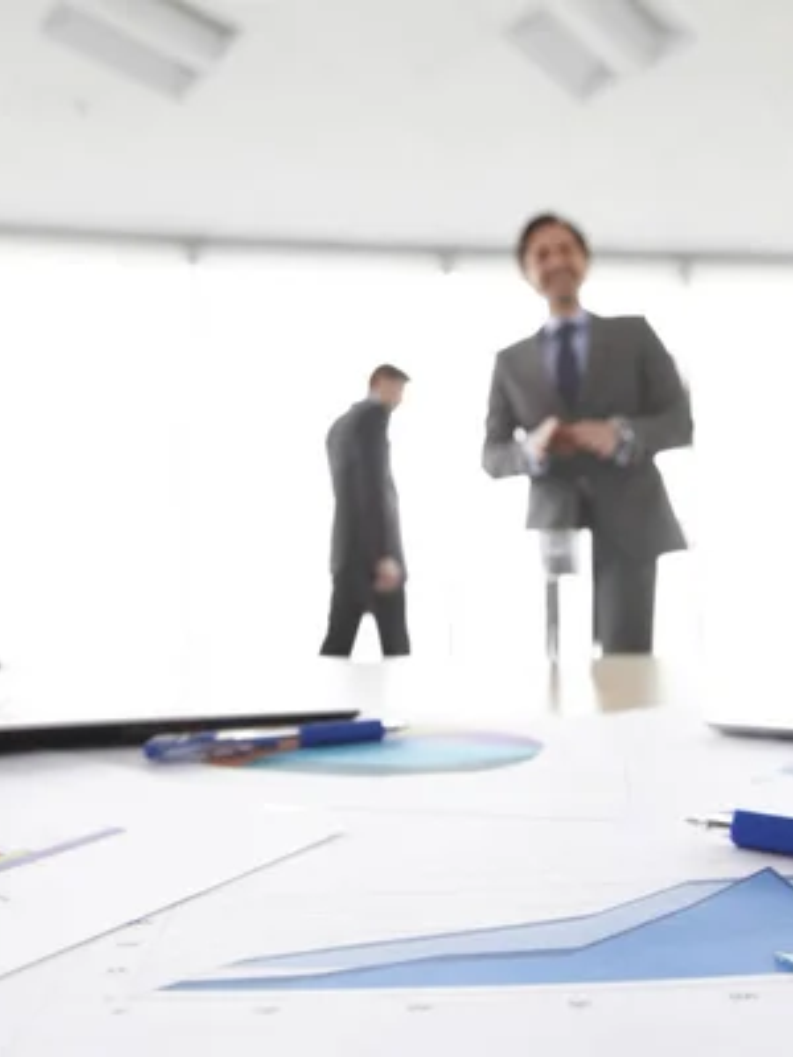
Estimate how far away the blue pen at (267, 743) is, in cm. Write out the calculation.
Edges: (144, 753), (390, 732)
Physical size across the view ≈ 17.6 cm
Size in the image = √((390 - 144)² + (753 - 732)²) = 247 px
Focal length ≈ 850 px
Distance = focal length · physical size / size in the image = 850 · 17.6 / 247 = 60.6 cm
